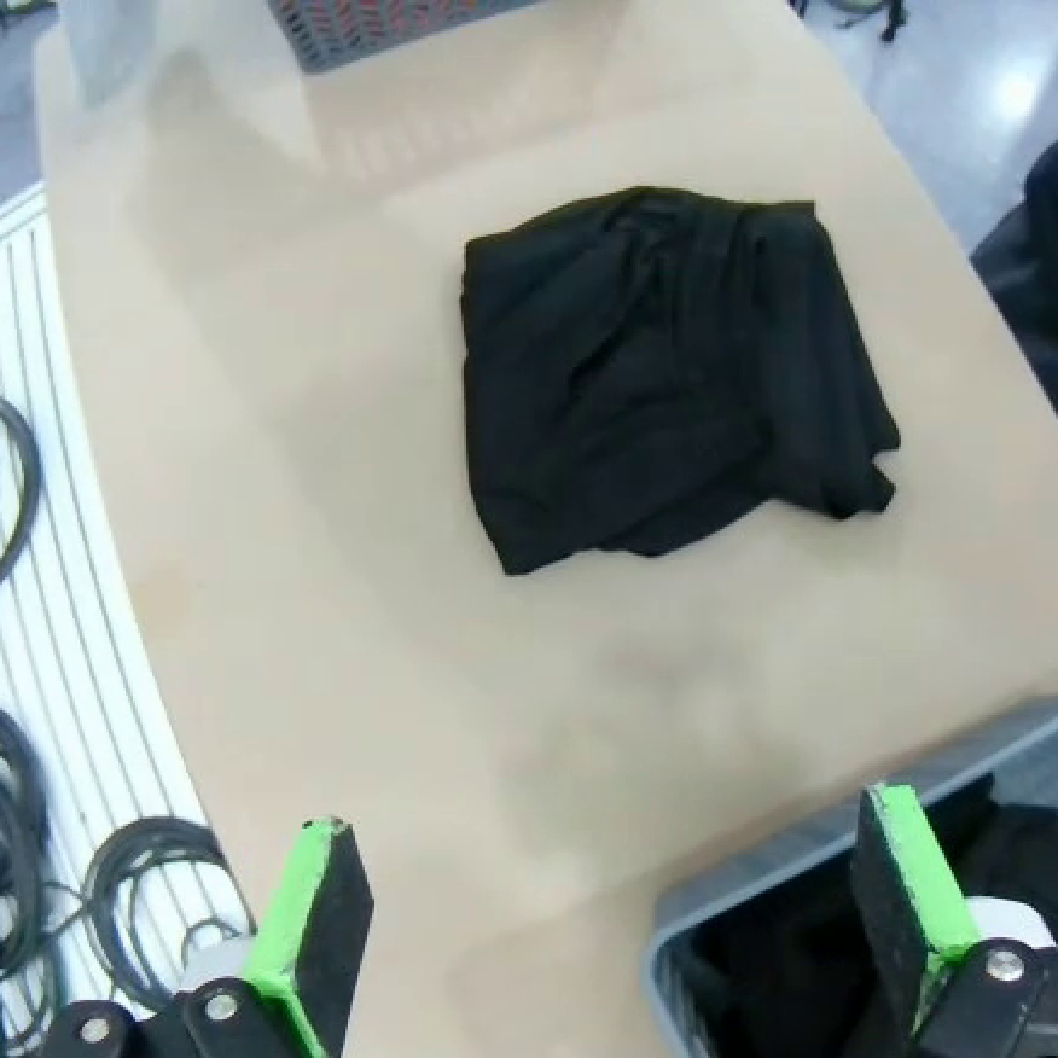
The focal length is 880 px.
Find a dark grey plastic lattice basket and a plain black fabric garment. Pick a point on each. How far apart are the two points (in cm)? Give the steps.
Dark grey plastic lattice basket: at (329, 35), depth ≈ 51.2 cm
Plain black fabric garment: at (667, 363), depth ≈ 48.6 cm
Gap in the image plane ≈ 36.4 cm
Depth gap = 51.2 − 48.6 = 2.6 cm
Distance = √(gap in the image plane² + depth gap²) = √(36.4² + 2.6²) = 36.5 cm
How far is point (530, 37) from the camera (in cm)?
55.8
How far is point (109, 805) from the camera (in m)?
0.613
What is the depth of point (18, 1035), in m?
0.572
